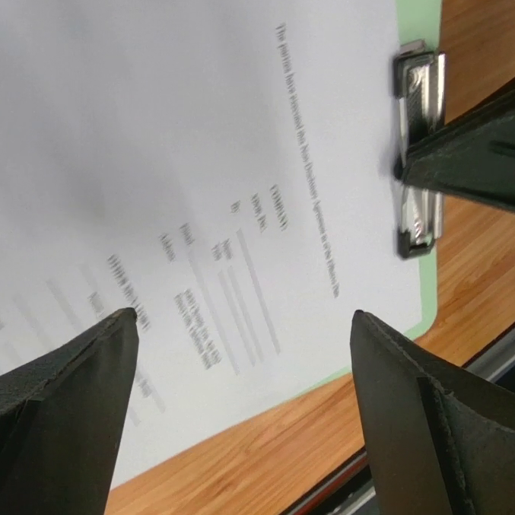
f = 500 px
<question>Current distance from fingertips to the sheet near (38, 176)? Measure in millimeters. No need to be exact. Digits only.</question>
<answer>95</answer>
